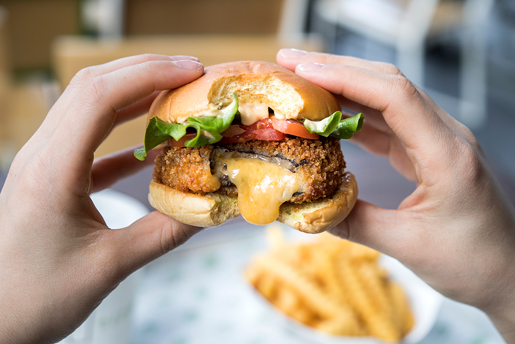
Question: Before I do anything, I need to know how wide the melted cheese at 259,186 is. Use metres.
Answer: ~0.038 metres

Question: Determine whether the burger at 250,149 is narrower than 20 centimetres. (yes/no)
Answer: Yes

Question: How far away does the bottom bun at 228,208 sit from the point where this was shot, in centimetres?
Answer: ~26.6 centimetres

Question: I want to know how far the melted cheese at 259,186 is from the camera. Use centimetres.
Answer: ~26.2 centimetres

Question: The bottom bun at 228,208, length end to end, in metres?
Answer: ~0.095 metres

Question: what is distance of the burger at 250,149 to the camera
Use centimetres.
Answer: ~27.2 centimetres

